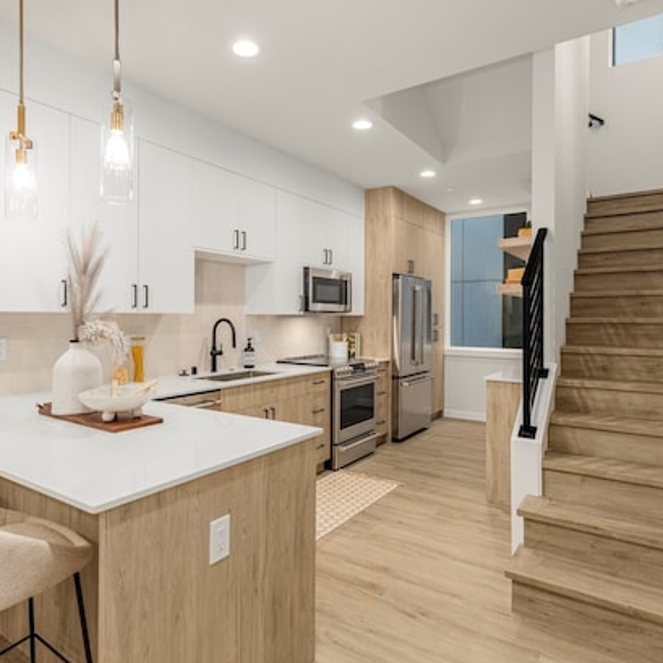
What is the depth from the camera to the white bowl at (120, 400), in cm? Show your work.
Edge pixels: (79, 396), (153, 389)
Real size parallel to the image plane ≈ 28.2 cm
Size in pixels = √((153 − 79)² + (396 − 389)²) = 74 px
Focal length ≈ 510 px
Depth = focal length × real size ÷ size in pixels = 510 × 28.2 ÷ 74 = 194.4 cm
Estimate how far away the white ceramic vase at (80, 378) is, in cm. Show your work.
Edge pixels: (74, 340), (74, 415)
Real size parallel to the image plane ≈ 30.7 cm
Size in pixels = 415 − 340 = 75 px
Depth = focal length × real size ÷ size in pixels = 510 × 30.7 ÷ 75 = 208.8 cm
